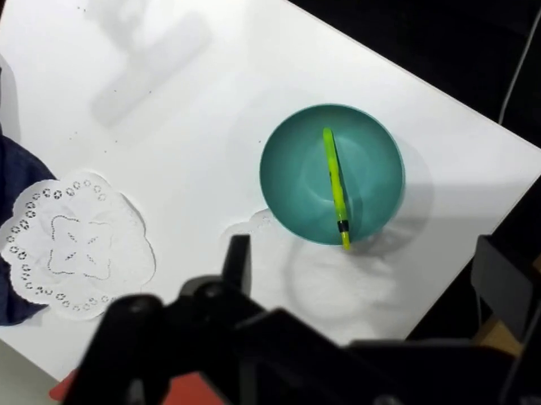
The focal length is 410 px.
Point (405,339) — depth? Approximately 59.0 cm.
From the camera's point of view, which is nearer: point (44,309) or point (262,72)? The closer one is point (262,72).
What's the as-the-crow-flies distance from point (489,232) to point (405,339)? Somewhere around 19.3 cm.
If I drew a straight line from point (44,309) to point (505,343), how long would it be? About 72.6 cm.
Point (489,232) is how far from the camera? 52.6 cm, roughly.
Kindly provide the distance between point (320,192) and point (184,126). I get 21.2 cm.
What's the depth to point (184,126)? Around 58.5 cm.
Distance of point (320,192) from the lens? Estimated at 56.1 cm.
